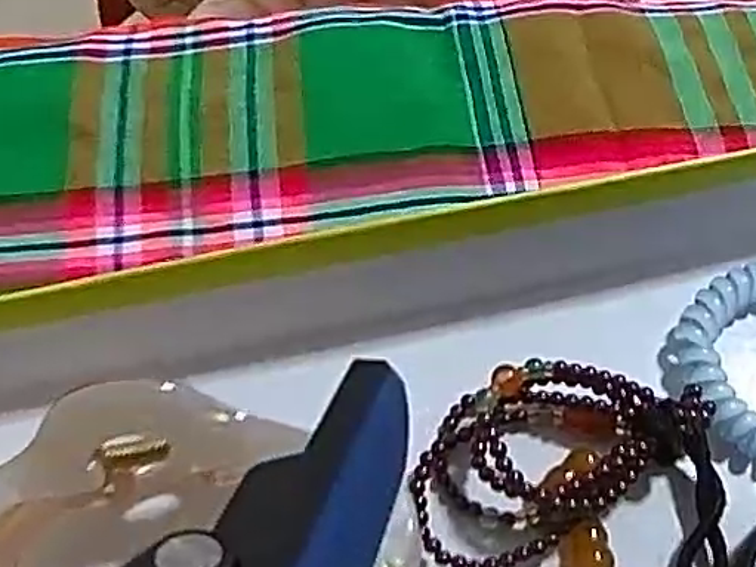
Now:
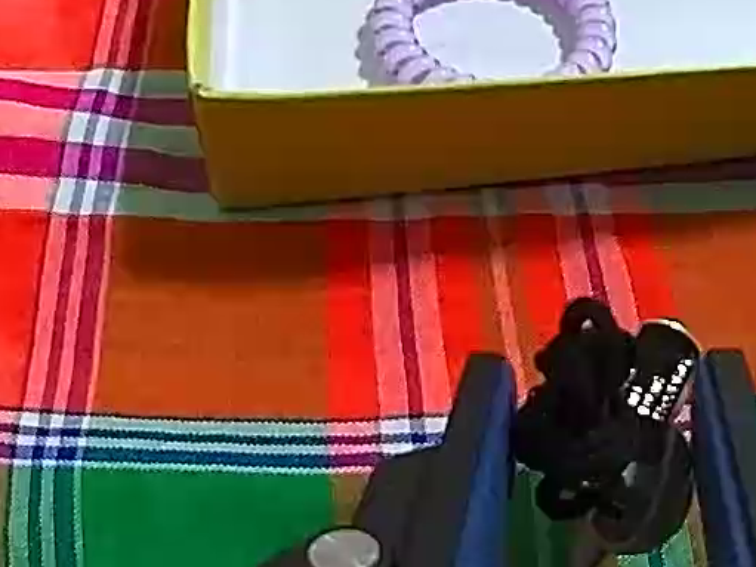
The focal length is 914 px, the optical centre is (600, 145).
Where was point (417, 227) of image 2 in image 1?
out of view
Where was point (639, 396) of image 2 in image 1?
out of view
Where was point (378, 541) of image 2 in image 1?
on the gripper
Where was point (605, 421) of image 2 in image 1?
out of view
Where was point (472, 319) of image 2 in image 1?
out of view
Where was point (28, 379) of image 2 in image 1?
out of view
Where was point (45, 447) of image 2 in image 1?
out of view
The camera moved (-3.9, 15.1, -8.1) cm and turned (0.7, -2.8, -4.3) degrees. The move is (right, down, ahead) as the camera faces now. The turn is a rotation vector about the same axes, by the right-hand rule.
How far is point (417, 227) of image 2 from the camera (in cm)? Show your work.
Match in image 1: out of view, so can't triangulate
Estimated depth ≈ 17.3 cm
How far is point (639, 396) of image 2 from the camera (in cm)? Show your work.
Match in image 1: out of view, so can't triangulate
Estimated depth ≈ 11.2 cm
